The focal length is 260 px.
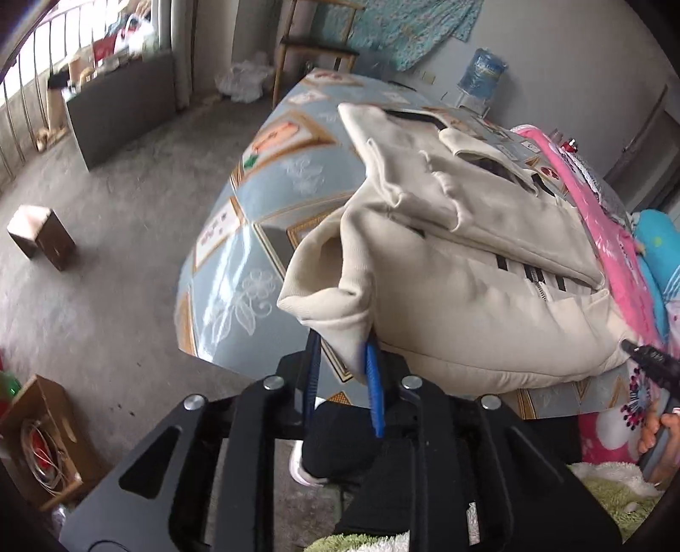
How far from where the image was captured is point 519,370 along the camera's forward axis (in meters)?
0.162

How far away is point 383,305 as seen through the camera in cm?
16.1

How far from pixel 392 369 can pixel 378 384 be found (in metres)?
0.011

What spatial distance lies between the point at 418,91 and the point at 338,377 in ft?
7.249

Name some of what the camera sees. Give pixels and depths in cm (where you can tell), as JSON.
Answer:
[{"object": "blue patterned cloth", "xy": [255, 178], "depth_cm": 25.0}, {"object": "cream zip-up jacket", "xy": [459, 272]}, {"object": "cardboard box", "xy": [43, 437]}, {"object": "water bottle", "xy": [483, 79]}, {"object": "small wooden block", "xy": [41, 236]}]

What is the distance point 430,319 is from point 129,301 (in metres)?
0.773

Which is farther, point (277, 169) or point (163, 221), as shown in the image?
point (163, 221)

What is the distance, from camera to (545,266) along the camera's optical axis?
0.804 ft

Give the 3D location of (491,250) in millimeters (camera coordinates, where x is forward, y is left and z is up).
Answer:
(232, -151, 19)

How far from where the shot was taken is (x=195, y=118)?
105.0 centimetres

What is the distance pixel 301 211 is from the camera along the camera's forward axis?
21.7 cm

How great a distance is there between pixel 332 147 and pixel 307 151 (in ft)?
0.103

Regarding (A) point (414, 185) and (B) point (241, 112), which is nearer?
(A) point (414, 185)

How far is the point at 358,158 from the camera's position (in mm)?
278

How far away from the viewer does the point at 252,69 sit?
3.769 ft

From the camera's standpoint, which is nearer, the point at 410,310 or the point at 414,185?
the point at 410,310

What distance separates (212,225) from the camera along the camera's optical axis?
24.0cm

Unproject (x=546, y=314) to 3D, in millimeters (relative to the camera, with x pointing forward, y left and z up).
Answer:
(191, -199, -44)
